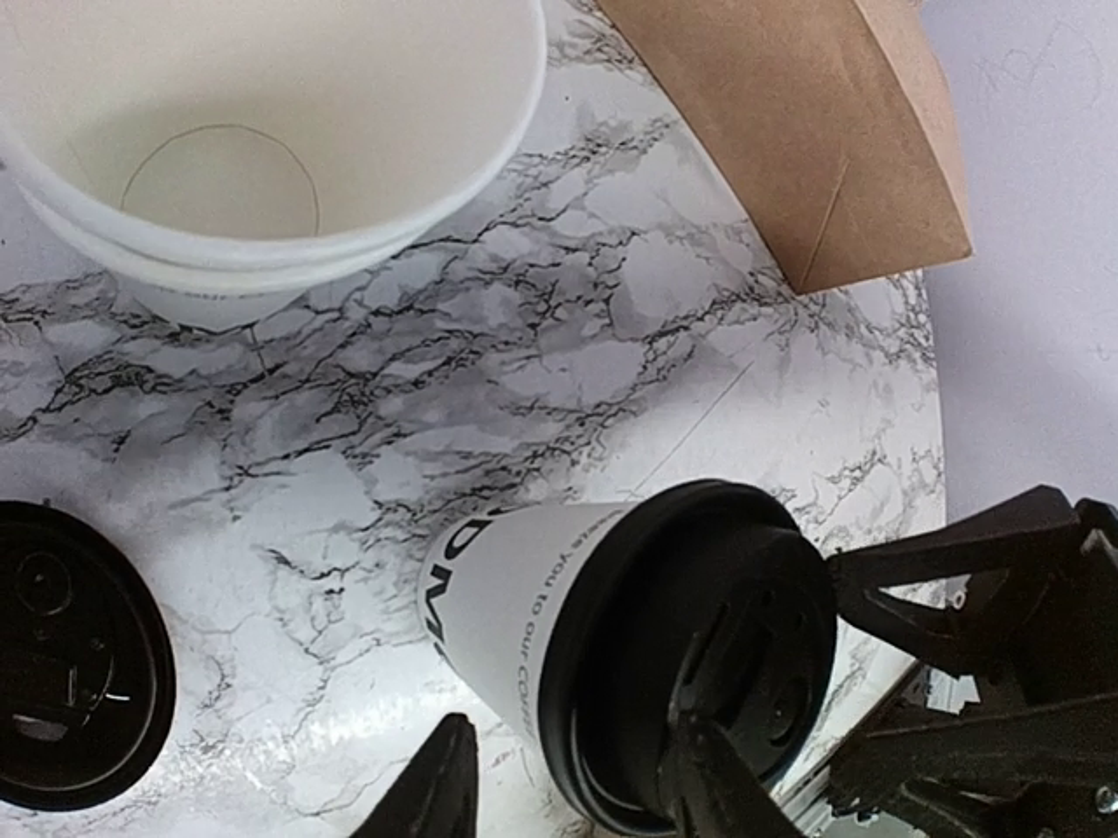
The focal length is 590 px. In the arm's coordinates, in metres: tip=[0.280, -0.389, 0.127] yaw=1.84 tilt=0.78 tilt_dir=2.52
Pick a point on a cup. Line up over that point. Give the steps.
Cup: at (572, 611)
Going straight down, the gripper lands at: (532, 711)
Error right in the image ≈ 0.008 m
Error up in the image ≈ 0.020 m
Image right, in the arm's axes = (cos(yaw), sin(yaw)) = (cos(1.84), sin(1.84)) = (-0.266, 0.964)
Image up, in the arm's axes = (-sin(yaw), cos(yaw)) = (-0.964, -0.266)
Move = error right × image right + error up × image up = 0.008 × (-0.266, 0.964) + 0.020 × (-0.964, -0.266) = (-0.021, 0.002) m
Goal = tip + move = (0.280, -0.389) + (-0.021, 0.002) = (0.259, -0.387) m
Distance to move = √((-0.021)² + 0.002²) = 0.021 m
Lined up to begin with (within 0.02 m)? 0.021 ≥ 0.02, so no
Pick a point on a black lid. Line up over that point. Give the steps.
Black lid: at (88, 664)
Going straight down, the gripper lands at: (532, 711)
Error right in the image ≈ -0.096 m
Error up in the image ≈ -0.013 m, after correcting for the viewing angle (in raw pixels, the point is above the landing spot)
Image right, in the arm's axes = (cos(yaw), sin(yaw)) = (cos(1.84), sin(1.84)) = (-0.266, 0.964)
Image up, in the arm's axes = (-sin(yaw), cos(yaw)) = (-0.964, -0.266)
Move = error right × image right + error up × image up = -0.096 × (-0.266, 0.964) + (-0.013) × (-0.964, -0.266) = (0.038, -0.089) m
Goal = tip + move = (0.280, -0.389) + (0.038, -0.089) = (0.318, -0.478) m
Distance to move = √(0.038² + (-0.089)²) = 0.097 m
Lined up to begin with (within 0.02 m)? 0.097 ≥ 0.02, so no
